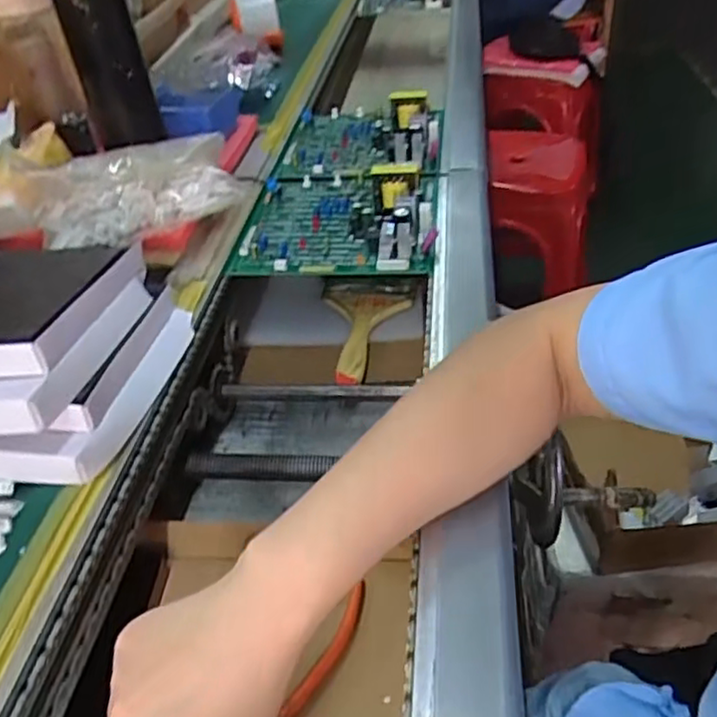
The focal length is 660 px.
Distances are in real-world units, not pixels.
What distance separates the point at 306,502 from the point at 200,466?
0.746 feet

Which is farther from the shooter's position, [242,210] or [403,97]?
[403,97]

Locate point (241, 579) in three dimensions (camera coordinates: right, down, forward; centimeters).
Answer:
(-5.3, 10.1, 30.0)

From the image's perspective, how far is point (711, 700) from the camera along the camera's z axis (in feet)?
1.203

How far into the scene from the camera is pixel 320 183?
28.29 inches

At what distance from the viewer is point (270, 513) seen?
517 millimetres

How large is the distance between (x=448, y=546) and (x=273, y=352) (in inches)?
14.98

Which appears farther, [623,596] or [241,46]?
[241,46]

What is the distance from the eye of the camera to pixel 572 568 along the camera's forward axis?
24.16 inches

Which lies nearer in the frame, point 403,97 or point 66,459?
point 66,459

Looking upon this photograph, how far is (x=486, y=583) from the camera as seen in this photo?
32.0 cm

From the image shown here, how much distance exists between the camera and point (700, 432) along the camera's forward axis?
0.292 m

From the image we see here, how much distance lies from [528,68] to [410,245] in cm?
162.8

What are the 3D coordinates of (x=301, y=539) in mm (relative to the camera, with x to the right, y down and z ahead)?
(-26, 83, 302)

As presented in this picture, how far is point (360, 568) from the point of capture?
1.012 feet

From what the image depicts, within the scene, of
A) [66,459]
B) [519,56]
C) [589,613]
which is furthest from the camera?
[519,56]

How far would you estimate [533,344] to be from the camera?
1.145 feet

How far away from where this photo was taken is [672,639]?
67.0 centimetres

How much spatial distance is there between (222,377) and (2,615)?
28.8cm

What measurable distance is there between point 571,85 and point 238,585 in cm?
201.8

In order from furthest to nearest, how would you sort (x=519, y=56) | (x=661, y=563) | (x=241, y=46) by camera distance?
(x=519, y=56) → (x=241, y=46) → (x=661, y=563)

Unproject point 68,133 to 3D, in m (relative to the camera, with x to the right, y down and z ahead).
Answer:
(-0.319, -0.248, 0.725)

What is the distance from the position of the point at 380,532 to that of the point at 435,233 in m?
0.339
